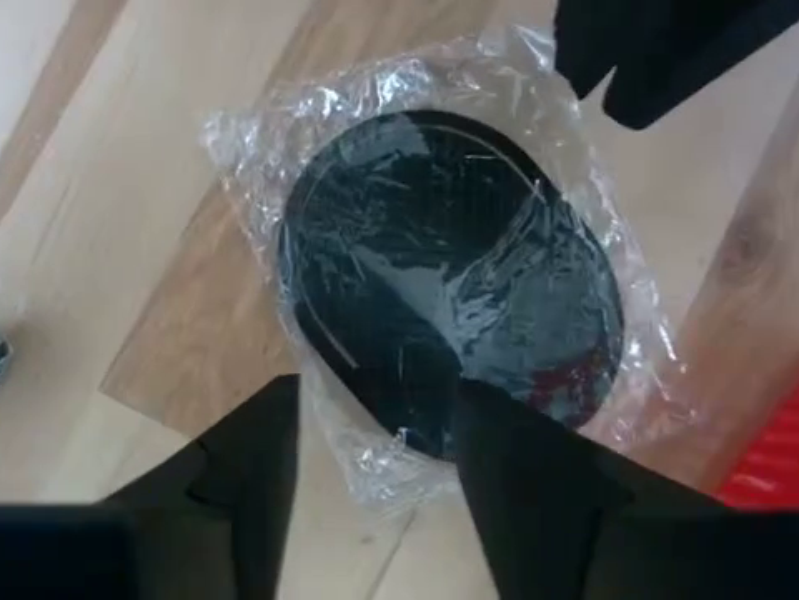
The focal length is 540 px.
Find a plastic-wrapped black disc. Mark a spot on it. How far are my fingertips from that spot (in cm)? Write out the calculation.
Where the fingertips would meet: pixel (378, 395), depth: about 10.9 cm
Plastic-wrapped black disc: pixel (448, 280), depth: about 14.0 cm
Forward = object depth - fingertip depth = 14.0 - 10.9 = 3.1 cm
Right of the fingertips: about 2.1 cm
Down from the fingertips: about -2.4 cm
Total distance = sqrt(forward^2 + right^2 + down^2) = sqrt(3.1^2 + 2.1^2 + (-2.4)^2) = 4.4 cm
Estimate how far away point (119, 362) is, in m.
0.141
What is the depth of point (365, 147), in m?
0.144
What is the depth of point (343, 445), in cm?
14.3
